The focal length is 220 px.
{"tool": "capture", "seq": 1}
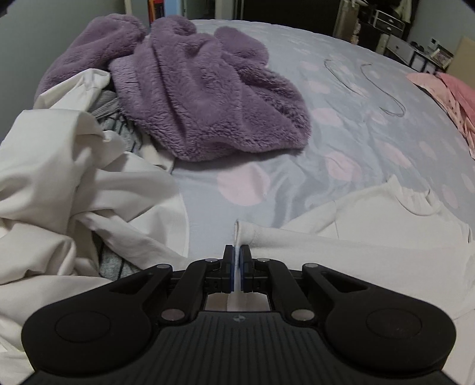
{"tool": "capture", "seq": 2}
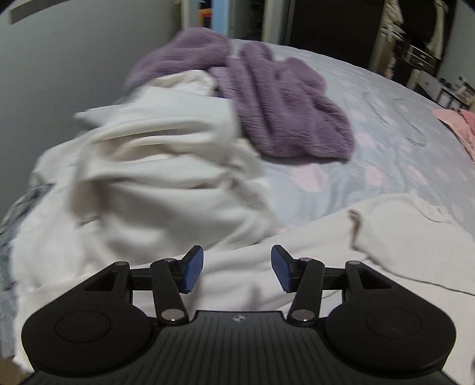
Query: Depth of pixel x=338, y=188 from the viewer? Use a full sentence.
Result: The camera sees pixel x=338, y=188 at a depth of 39.3 centimetres.
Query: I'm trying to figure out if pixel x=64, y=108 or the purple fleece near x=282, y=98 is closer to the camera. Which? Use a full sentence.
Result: Looking at pixel x=64, y=108 and the purple fleece near x=282, y=98, what sits nearer the lens is the purple fleece near x=282, y=98.
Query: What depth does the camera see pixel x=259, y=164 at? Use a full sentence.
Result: From the lens, pixel x=259, y=164 is about 37.3 centimetres away.
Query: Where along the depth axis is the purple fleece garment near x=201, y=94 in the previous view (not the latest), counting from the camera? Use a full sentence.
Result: The distance from the camera to the purple fleece garment near x=201, y=94 in the previous view (not the latest) is 27.2 centimetres.
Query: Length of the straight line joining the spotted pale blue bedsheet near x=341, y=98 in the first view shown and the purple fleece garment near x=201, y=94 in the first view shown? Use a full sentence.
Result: A string stretched from the spotted pale blue bedsheet near x=341, y=98 in the first view shown to the purple fleece garment near x=201, y=94 in the first view shown would measure 40.7 centimetres.
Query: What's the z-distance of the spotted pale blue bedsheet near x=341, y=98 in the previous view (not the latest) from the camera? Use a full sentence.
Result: The depth of the spotted pale blue bedsheet near x=341, y=98 in the previous view (not the latest) is 49.5 centimetres.
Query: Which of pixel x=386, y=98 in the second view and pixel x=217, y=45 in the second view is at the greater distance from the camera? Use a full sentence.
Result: Out of pixel x=386, y=98 in the second view and pixel x=217, y=45 in the second view, the one further from the camera is pixel x=386, y=98 in the second view.
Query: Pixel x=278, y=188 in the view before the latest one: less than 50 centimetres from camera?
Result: Yes
